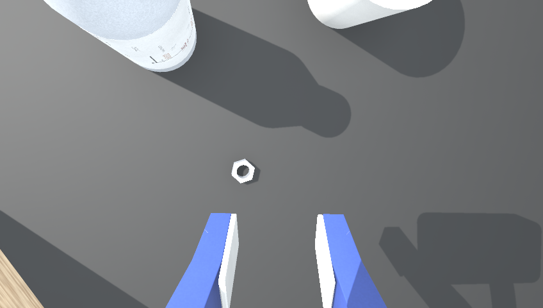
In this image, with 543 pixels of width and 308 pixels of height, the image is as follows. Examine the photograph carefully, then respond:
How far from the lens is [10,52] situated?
0.211 meters

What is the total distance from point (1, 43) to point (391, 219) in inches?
12.91

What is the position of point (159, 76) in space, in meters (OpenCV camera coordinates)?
(-0.083, -0.058, 0.230)

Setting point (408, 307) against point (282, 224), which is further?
point (408, 307)

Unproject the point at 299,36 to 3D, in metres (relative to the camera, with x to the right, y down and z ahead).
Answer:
(0.023, -0.093, 0.245)

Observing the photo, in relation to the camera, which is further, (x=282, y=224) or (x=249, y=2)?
(x=282, y=224)

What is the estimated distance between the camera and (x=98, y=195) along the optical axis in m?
0.233

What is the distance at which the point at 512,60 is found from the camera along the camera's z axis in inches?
11.15

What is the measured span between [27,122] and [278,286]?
230 millimetres

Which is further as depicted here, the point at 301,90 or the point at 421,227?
the point at 421,227

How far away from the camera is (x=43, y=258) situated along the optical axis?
9.12 inches

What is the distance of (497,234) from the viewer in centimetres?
30.4

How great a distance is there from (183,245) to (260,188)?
0.076 meters

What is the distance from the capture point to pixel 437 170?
0.283 metres

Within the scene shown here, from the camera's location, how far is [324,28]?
24.8 cm

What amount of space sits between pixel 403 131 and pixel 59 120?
0.890ft

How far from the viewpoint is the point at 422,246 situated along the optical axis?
29.1 centimetres
